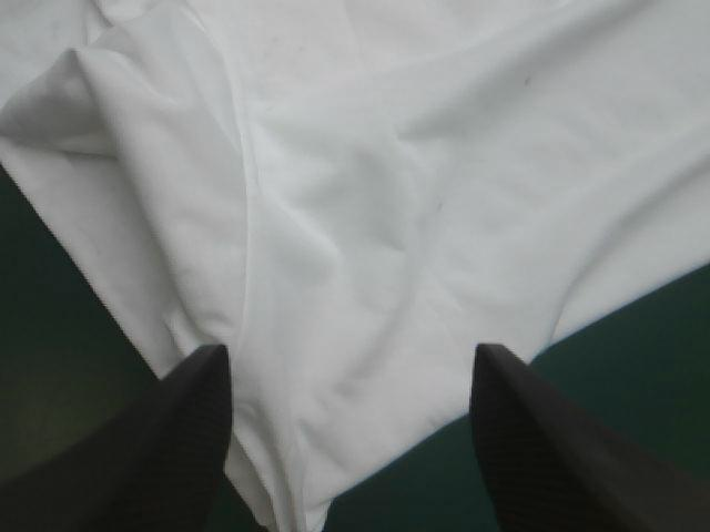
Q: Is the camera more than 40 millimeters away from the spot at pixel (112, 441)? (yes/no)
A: Yes.
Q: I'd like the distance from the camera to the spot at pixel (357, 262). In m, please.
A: 0.264 meters.
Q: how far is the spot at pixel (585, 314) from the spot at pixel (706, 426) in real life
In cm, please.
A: 8.8 centimeters.
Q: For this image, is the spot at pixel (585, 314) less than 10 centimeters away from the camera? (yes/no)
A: No.
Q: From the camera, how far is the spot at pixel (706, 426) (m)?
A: 0.287 meters.
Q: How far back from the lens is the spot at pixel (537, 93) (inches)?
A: 11.1 inches.
